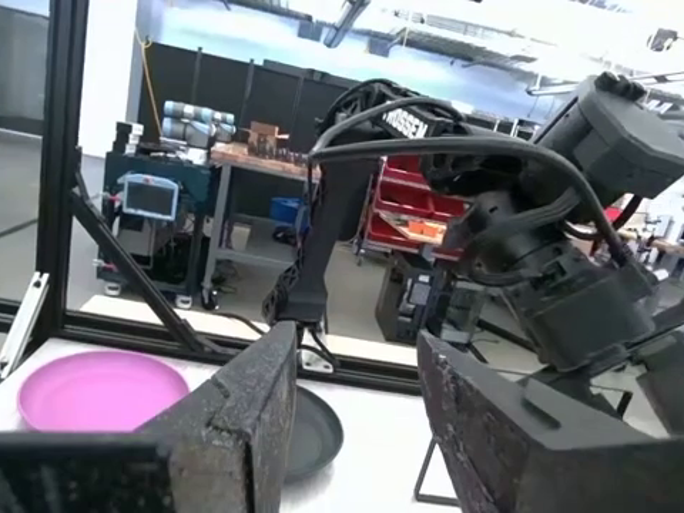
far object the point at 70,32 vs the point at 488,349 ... The point at 488,349.
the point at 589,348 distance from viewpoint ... 0.3 m.
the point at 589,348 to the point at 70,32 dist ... 0.7 m.
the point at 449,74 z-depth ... 4.8 m.
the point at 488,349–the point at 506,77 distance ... 3.1 m.
